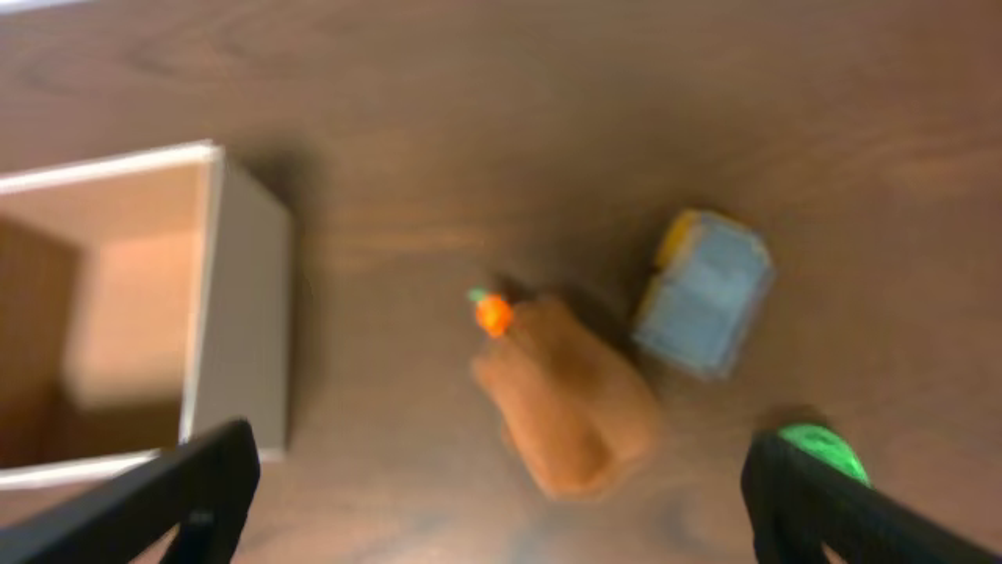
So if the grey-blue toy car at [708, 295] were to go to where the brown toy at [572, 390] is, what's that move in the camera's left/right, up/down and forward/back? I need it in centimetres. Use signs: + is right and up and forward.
-7.7, -4.9, -1.4
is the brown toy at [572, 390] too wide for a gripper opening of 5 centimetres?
Yes
